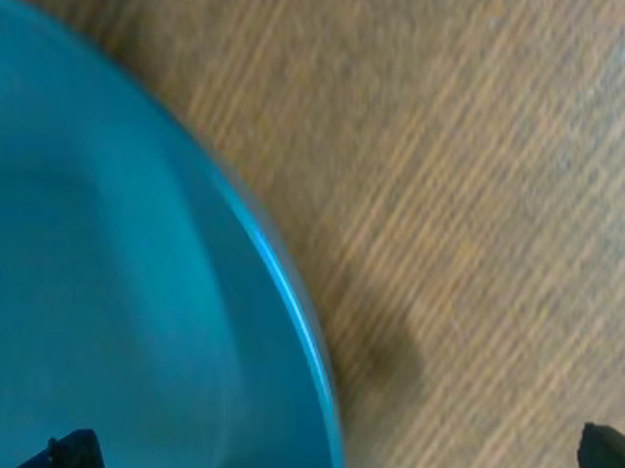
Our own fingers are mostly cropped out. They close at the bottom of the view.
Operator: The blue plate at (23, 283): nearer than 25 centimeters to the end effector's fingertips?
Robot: Yes
